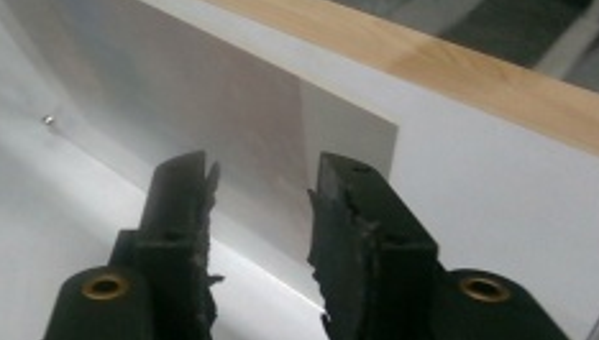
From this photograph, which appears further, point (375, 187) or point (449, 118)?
point (449, 118)

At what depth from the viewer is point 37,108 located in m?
0.369

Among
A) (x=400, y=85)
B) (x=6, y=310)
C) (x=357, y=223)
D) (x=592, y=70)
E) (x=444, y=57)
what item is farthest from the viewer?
(x=592, y=70)

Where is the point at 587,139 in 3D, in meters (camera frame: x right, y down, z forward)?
(0.187, -0.020, 0.403)

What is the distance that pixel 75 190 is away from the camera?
31.8cm

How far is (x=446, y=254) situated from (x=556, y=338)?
245 millimetres

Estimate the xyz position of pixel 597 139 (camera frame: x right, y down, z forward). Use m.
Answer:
(0.194, -0.020, 0.404)

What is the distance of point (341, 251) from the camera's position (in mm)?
90

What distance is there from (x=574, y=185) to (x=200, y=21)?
0.951 feet

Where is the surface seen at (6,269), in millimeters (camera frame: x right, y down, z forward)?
(-156, 54, 276)

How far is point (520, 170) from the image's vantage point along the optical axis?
0.353 meters

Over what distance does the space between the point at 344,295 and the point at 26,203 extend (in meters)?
0.276

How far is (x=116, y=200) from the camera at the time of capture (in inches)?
12.42

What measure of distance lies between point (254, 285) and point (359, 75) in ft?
0.628

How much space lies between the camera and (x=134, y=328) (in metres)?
0.062

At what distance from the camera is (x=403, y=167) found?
0.349 meters

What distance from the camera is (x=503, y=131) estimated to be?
0.377 meters

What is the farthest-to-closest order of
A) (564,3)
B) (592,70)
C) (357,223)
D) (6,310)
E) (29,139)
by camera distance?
1. (564,3)
2. (592,70)
3. (29,139)
4. (6,310)
5. (357,223)

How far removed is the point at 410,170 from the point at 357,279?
272mm

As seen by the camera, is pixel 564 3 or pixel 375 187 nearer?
pixel 375 187

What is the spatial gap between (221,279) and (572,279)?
175 mm

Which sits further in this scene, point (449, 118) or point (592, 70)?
point (592, 70)

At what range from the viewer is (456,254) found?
1.006 ft
